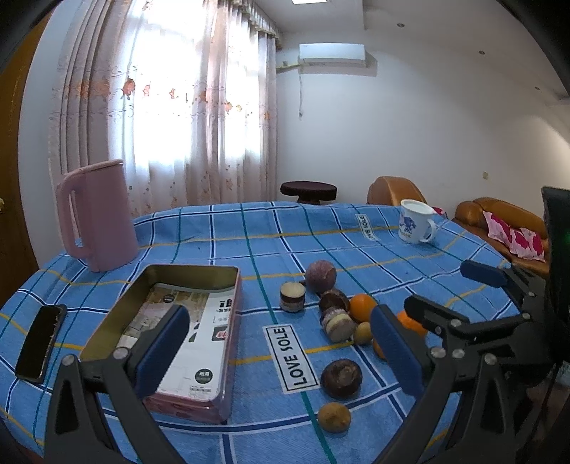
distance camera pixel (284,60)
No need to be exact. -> I'd estimate 2.0 m.
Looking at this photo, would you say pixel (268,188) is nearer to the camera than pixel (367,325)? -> No.
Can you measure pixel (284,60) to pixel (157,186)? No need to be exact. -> I get 2.3 m.
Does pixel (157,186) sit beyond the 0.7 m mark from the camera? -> Yes.
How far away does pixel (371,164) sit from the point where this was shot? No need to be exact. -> 2.3 m, roughly.
